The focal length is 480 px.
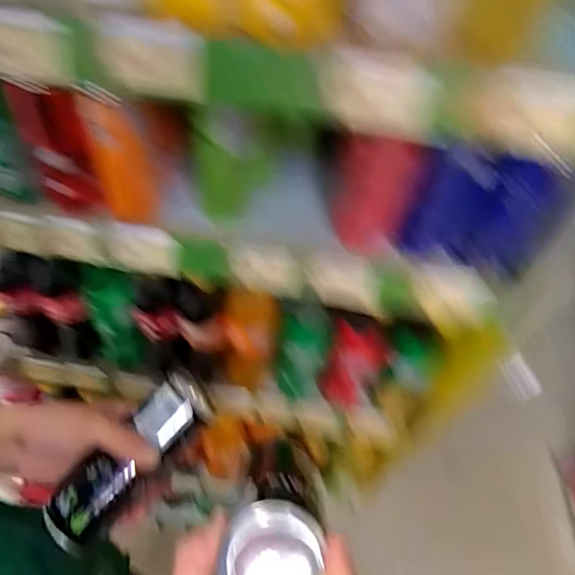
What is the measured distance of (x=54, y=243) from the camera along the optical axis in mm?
488

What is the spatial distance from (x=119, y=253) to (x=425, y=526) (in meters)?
1.07

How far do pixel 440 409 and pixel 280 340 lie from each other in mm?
240

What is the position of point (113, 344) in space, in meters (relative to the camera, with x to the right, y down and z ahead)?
(-0.247, 0.081, 0.675)

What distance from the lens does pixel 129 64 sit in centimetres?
33.3

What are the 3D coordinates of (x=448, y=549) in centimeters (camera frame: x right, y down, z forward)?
(37.7, 61.5, 118.4)

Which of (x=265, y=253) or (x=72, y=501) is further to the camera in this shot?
(x=265, y=253)

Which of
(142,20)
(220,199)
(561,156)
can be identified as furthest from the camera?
(220,199)

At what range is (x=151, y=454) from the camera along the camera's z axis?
1.239 feet

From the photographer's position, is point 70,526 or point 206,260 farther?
point 206,260

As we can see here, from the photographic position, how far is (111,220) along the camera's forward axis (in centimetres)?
47.3

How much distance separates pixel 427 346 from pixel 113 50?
0.45m

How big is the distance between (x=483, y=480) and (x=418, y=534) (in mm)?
204

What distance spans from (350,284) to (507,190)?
16.5 centimetres

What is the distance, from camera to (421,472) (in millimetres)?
1279

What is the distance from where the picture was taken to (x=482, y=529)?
1.18 m

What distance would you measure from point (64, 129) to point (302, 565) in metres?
0.37

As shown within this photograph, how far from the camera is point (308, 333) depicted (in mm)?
603

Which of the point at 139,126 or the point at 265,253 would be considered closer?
the point at 139,126

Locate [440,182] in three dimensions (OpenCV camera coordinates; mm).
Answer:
(123, -85, 397)

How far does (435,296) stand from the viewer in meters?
0.49

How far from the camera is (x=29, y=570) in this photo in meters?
0.37

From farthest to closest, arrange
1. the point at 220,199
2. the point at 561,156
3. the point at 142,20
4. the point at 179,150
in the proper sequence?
the point at 220,199, the point at 179,150, the point at 561,156, the point at 142,20
